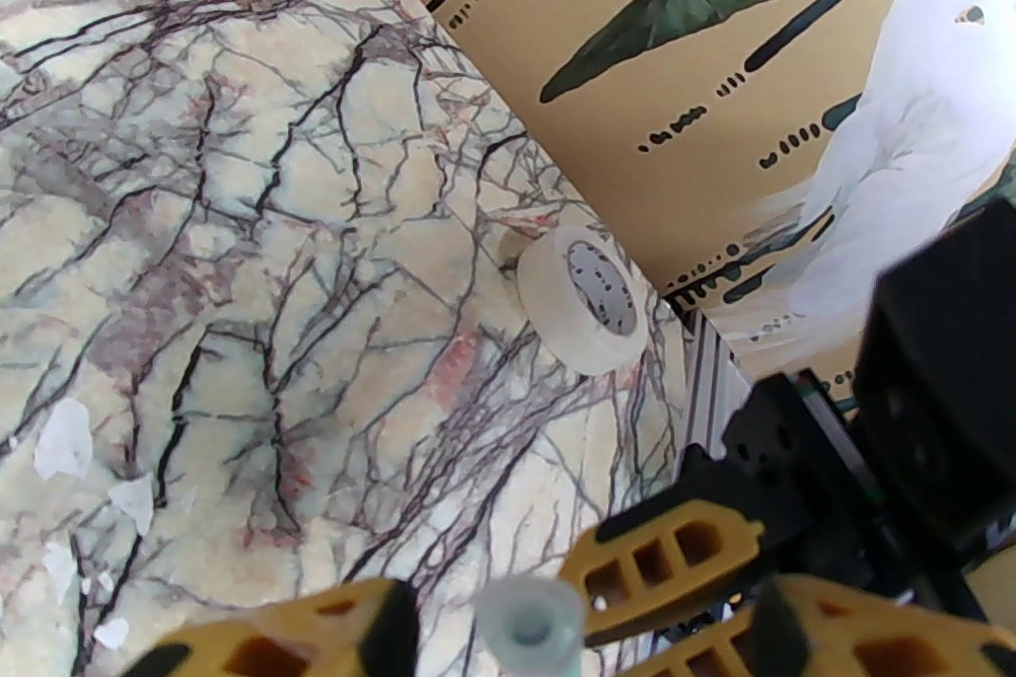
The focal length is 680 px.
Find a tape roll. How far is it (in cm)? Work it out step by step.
Location: (581, 301)
Endpoints: (545, 235), (620, 366)
Apparent size = √((620 - 545)² + (366 - 235)²) = 151 px
Real size ≈ 11.2 cm
Depth = focal length × real size / apparent size = 680 × 11.2 / 151 = 50.4 cm
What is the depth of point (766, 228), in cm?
70.9
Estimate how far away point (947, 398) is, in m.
0.08
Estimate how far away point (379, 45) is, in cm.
50.4
